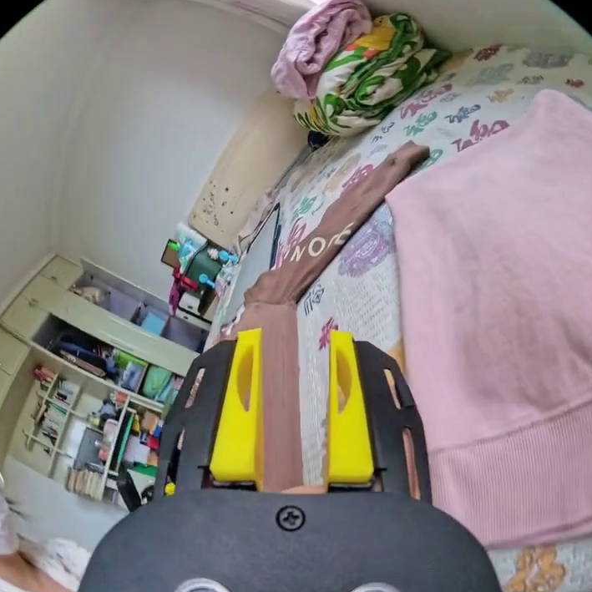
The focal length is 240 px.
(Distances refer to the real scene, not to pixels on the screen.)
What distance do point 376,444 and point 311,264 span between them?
486 mm

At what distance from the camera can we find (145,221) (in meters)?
2.358

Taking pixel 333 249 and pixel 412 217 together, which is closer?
pixel 412 217

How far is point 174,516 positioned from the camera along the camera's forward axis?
0.111 feet

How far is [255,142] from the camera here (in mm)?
1887

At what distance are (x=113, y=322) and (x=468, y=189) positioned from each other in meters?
3.463

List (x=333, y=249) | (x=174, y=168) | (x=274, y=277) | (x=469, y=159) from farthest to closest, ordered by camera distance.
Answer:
(x=174, y=168) > (x=274, y=277) > (x=333, y=249) > (x=469, y=159)

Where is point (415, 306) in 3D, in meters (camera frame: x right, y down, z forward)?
(0.125, 0.007, 0.230)

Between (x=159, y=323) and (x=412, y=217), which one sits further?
(x=159, y=323)

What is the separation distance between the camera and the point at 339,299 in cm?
40.4

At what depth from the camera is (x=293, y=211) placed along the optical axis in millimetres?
1092

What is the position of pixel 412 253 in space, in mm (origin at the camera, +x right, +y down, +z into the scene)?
(141, -56, 269)

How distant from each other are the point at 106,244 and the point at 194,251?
1.442 metres

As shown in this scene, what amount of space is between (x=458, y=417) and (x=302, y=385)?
0.858 ft

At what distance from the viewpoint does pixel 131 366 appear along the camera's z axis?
2400 millimetres

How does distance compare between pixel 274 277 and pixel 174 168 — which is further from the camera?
pixel 174 168

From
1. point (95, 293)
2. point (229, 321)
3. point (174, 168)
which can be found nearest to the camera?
point (229, 321)

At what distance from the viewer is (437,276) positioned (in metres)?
0.224

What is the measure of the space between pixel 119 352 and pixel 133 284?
948 mm

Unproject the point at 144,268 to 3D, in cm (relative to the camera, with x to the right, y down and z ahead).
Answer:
(-192.4, -41.9, 269.1)

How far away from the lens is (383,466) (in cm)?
5.3

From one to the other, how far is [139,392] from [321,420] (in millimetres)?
2952

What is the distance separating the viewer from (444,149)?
37.3cm
